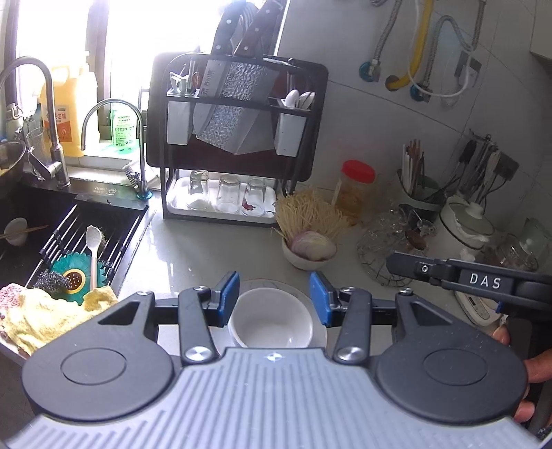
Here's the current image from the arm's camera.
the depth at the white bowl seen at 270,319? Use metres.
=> About 0.384 metres
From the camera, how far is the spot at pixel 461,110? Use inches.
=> About 23.3 inches
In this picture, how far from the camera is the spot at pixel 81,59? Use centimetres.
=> About 48.3 centimetres
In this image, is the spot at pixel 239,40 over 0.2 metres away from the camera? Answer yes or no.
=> Yes
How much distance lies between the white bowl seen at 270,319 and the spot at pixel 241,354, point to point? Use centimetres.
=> About 34.9 centimetres
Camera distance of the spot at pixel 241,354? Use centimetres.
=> About 5.9 centimetres
